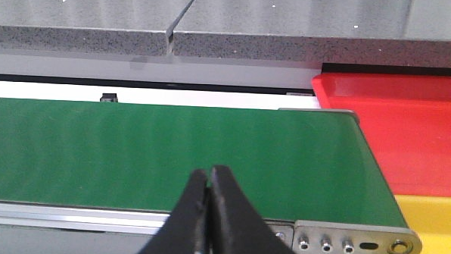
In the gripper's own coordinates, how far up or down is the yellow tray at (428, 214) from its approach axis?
13.9 centimetres down.

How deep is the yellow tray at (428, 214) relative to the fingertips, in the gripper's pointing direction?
17.1 centimetres.

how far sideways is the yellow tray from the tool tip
18.7 centimetres to the right.

